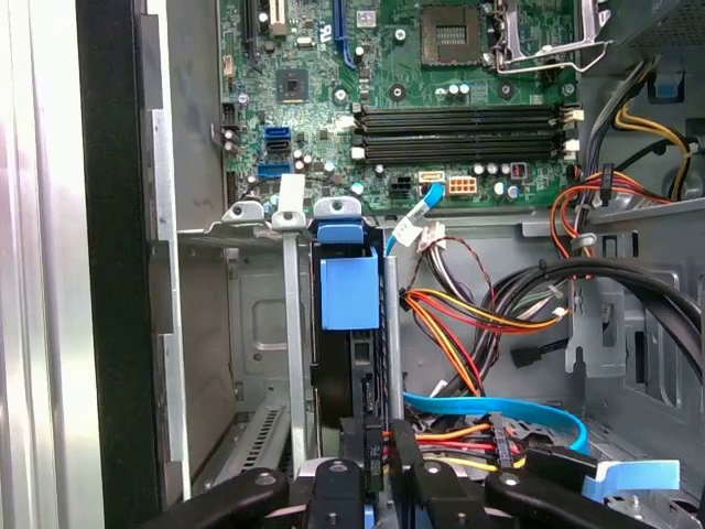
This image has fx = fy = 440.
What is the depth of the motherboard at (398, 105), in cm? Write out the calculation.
Real span ≈ 23.5 cm
Edges: (223, 105), (574, 105)
Apparent span = 574 - 223 = 351 px
Depth = focal length × real span / apparent span = 440 × 23.5 / 351 = 29.5 cm
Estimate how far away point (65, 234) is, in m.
0.312
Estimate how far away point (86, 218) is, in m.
0.141
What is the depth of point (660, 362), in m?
0.294
